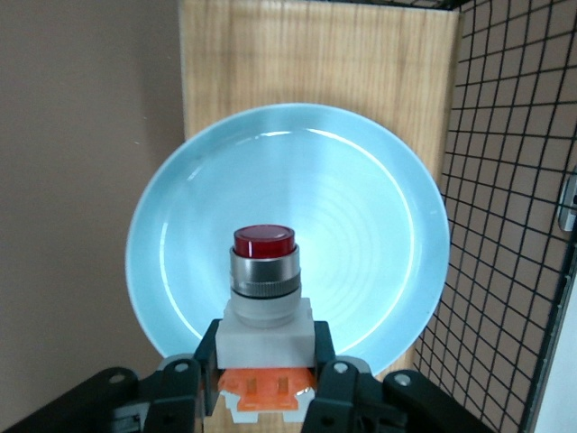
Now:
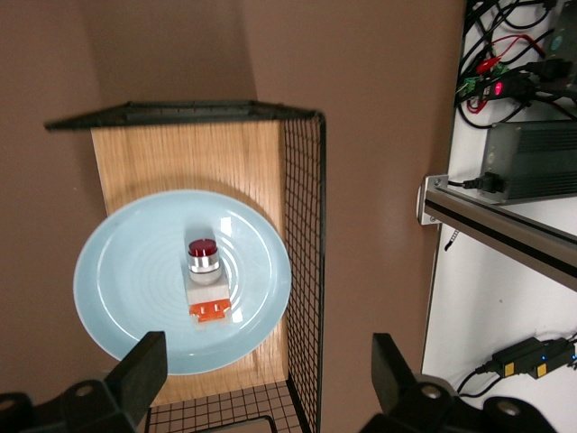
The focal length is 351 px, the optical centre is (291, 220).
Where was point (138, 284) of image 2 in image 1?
[217, 259]
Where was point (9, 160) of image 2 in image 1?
[62, 98]
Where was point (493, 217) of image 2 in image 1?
out of view
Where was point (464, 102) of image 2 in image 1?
out of view
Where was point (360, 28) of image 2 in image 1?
out of view
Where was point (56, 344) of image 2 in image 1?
[93, 339]
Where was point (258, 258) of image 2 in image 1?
[395, 236]
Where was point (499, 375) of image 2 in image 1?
out of view
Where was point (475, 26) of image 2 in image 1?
out of view
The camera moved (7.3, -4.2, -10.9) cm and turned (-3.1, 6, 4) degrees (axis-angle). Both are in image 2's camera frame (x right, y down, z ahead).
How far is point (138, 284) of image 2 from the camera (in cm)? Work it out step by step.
In image 1: (217, 259)
Lens distortion: small
Without the rotation = (217, 259) rotated by (3.1, -6, -4) degrees = (180, 247)
Parallax in x = 180 - 138 = 42 px
Pixels from centre = 180 - 291 = -111 px
Depth = (focal length * move right - pixels from centre * move ahead) / parallax = (351 * 7.3 - (-111) * (-10.9)) / 42 = (2562.3 - 1209.9) / 42 = 1352.4 / 42 = 32.2 cm
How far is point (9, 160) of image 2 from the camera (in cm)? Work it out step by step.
In image 1: (62, 98)
Lens distortion: small
Without the rotation = (62, 98) rotated by (3.1, -6, -4) degrees = (-10, 85)
Parallax in y = 85 - 160 = -75 px
Pixels from centre = 85 - 220 = -135 px
Depth = (focal length * move down - pixels from centre * move ahead) / parallax = (351 * (-4.2) - (-135) * (-10.9)) / (-75) = (-1474.2 - 1471.5) / (-75) = -2945.7 / (-75) = 39.3 cm
